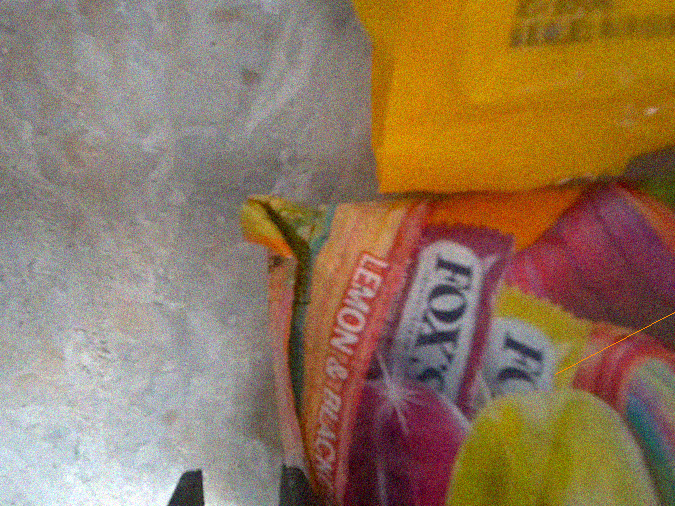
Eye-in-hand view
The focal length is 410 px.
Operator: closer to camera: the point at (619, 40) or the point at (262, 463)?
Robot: the point at (619, 40)
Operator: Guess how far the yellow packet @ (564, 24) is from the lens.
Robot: roughly 2.9 inches
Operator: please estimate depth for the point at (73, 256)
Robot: roughly 4.2 inches
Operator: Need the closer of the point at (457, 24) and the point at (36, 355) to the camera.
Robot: the point at (457, 24)
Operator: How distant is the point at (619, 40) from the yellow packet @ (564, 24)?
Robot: roughly 0.4 inches
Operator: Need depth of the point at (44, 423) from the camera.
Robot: roughly 4.2 inches
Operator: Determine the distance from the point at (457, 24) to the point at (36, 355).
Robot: roughly 5.1 inches
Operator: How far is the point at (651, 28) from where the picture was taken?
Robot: roughly 3.0 inches
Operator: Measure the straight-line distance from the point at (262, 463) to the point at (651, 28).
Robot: roughly 4.5 inches
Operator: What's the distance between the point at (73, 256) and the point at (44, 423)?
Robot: roughly 1.9 inches
